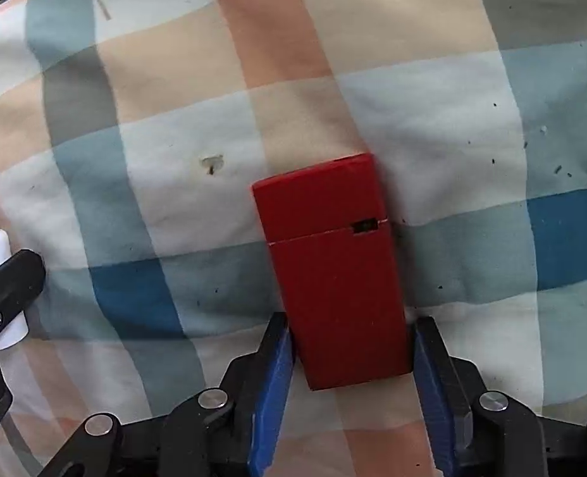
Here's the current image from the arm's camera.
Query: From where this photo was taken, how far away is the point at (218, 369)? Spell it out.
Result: Thirteen centimetres
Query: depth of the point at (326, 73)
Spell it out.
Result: Nine centimetres
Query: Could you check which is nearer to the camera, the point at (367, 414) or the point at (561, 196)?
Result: The point at (561, 196)
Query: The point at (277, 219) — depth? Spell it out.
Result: Eleven centimetres
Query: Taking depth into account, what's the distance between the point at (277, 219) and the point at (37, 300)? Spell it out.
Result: Twelve centimetres
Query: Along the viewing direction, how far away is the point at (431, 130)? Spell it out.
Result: Nine centimetres
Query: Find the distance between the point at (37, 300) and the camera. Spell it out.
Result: Fourteen centimetres
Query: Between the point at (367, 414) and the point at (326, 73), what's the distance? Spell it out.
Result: Eleven centimetres
